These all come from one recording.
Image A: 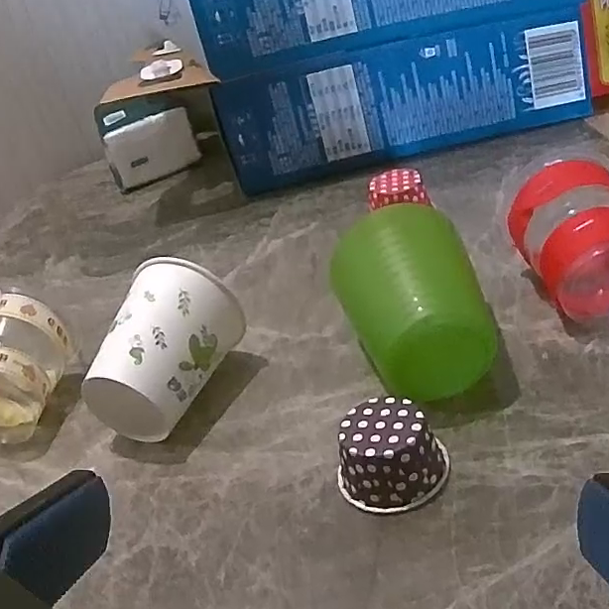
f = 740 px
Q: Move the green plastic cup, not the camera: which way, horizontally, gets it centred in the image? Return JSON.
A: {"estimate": "left"}
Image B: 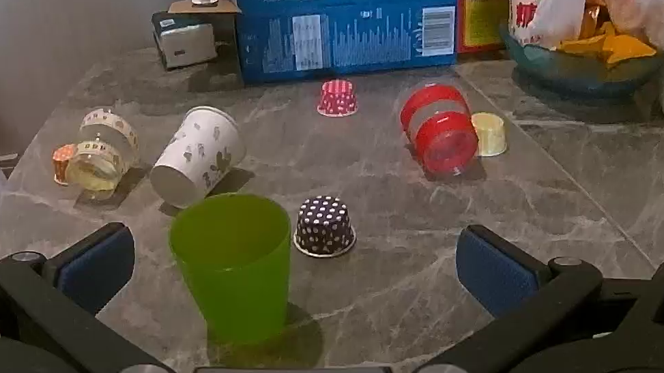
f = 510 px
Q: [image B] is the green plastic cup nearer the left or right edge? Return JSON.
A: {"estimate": "left"}
